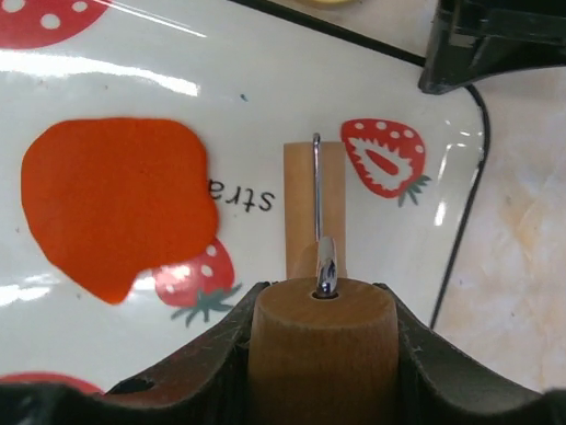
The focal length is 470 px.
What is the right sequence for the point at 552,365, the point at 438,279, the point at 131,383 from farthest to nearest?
the point at 552,365, the point at 438,279, the point at 131,383

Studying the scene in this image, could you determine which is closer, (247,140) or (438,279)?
(247,140)

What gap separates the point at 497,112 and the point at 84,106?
24.6 centimetres

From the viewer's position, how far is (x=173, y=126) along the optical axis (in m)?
0.27

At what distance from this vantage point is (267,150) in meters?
0.28

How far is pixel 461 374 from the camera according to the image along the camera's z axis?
0.08 meters

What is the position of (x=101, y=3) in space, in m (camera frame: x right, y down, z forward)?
(-0.089, -0.104, 0.249)

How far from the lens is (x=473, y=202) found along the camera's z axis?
0.31 m

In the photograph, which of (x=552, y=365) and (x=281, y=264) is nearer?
(x=281, y=264)

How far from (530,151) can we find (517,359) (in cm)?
15.9

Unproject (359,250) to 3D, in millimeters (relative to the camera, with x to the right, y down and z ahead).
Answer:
(50, 24, 299)

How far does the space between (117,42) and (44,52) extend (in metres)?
0.04

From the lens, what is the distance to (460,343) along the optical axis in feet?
1.08

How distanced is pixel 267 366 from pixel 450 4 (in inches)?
6.79

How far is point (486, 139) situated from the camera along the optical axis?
302 millimetres

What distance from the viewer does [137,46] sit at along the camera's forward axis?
10.07 inches

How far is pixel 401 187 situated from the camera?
296mm

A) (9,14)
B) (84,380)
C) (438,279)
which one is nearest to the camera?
(9,14)

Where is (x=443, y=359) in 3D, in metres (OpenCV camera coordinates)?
(0.030, 0.027, 0.083)

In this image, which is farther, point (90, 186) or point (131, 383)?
point (90, 186)

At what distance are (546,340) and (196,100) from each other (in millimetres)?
308

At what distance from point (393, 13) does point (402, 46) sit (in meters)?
0.02

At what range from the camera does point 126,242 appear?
0.27 metres
